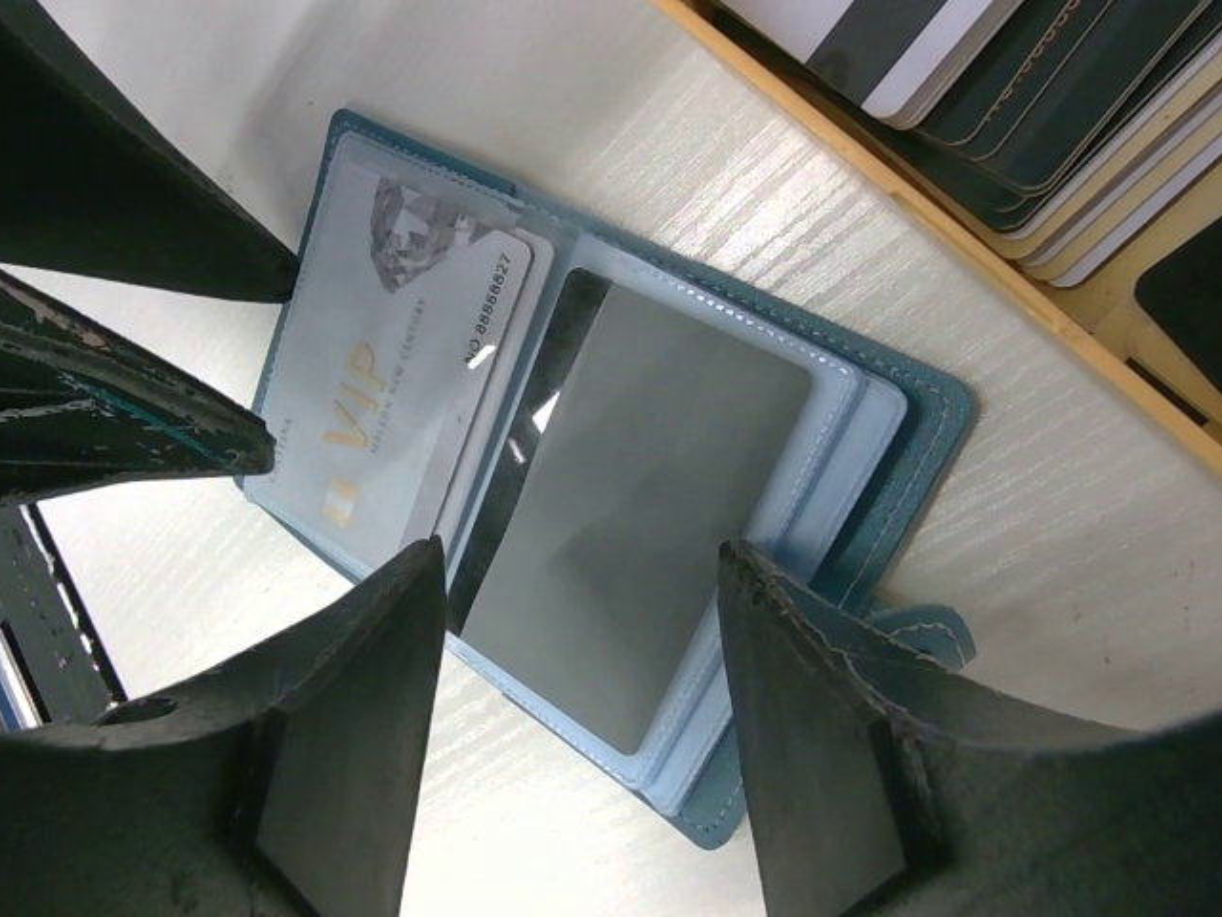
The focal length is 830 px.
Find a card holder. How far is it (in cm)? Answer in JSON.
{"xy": [808, 425], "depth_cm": 14.5}
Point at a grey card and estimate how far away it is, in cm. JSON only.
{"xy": [667, 421], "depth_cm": 15.7}
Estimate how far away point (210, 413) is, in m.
0.156
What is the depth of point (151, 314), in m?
0.242
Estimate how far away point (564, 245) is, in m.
0.166
